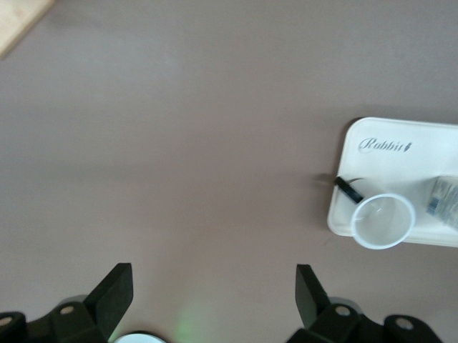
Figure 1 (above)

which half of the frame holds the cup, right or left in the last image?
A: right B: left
A: right
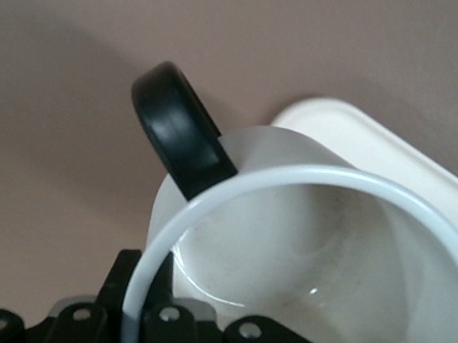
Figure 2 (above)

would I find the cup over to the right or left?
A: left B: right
B: right
